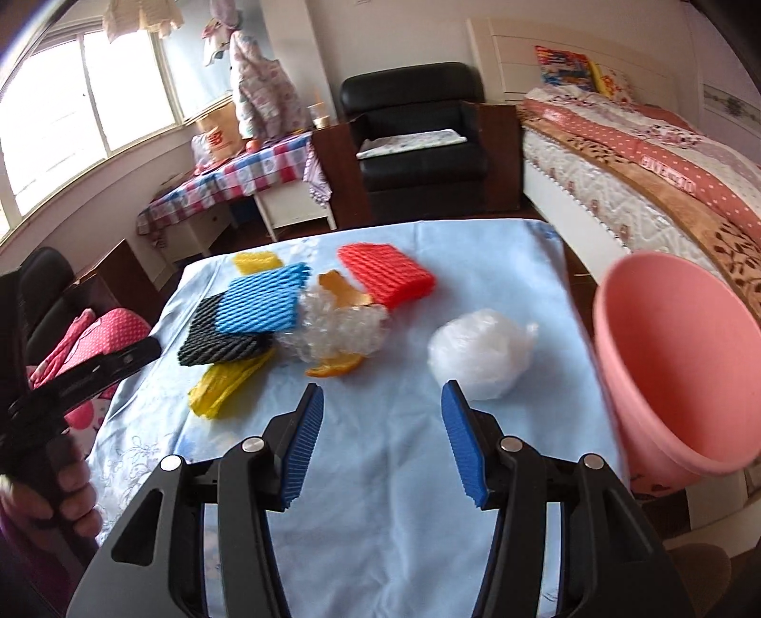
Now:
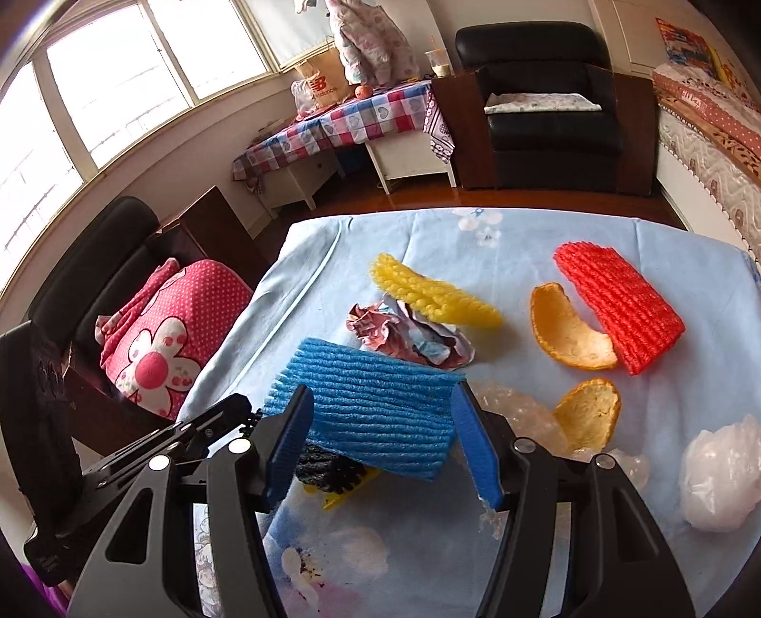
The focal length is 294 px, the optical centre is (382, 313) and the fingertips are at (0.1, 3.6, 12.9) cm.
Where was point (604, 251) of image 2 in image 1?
[376, 246]
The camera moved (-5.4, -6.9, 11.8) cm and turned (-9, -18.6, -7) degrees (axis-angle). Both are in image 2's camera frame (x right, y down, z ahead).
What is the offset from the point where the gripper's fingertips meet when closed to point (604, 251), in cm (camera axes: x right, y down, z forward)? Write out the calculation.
In image 1: (376, 246)
Lens distortion: too large to triangulate
Depth ≈ 15.7 cm
Right of the camera ≈ 15.4 cm
Down from the camera ≈ -4.3 cm
Offset = (right, down, depth) − fingertips = (15.4, -4.3, 15.7) − (0.1, 3.6, 12.9) = (15.3, -7.9, 2.8) cm
If I closed now, would that point be between the fingertips? no
